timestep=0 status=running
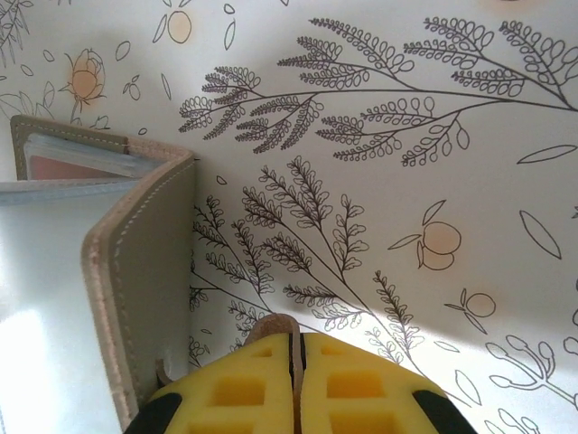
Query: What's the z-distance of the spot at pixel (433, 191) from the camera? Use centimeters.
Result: 9.0 cm.
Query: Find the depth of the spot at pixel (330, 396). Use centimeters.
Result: 7.0 cm.
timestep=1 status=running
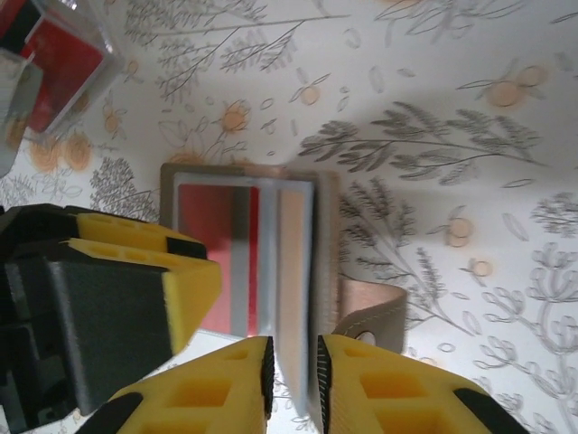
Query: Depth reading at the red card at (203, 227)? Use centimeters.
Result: 20.5 cm.
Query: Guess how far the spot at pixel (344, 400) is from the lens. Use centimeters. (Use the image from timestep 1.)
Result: 6.1 cm.
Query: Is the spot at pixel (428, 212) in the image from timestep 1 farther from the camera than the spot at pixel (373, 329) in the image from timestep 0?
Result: Yes.
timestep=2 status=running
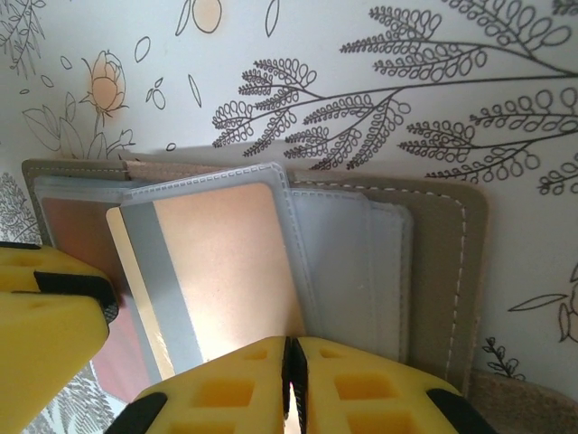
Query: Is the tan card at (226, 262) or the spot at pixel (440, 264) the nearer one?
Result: The spot at pixel (440, 264).
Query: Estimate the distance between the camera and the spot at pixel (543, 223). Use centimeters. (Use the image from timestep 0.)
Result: 8.1 cm.
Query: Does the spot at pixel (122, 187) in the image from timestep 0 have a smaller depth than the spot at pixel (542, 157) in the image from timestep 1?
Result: Yes.
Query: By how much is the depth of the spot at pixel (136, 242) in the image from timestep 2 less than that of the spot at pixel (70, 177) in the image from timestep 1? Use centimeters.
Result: 17.0 cm.
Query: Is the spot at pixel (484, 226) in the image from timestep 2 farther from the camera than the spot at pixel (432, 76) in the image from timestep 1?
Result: No.
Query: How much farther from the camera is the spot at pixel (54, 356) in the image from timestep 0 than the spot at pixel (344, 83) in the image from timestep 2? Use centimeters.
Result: 2.6 cm.
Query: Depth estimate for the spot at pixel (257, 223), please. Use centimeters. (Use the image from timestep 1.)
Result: 19.0 cm.
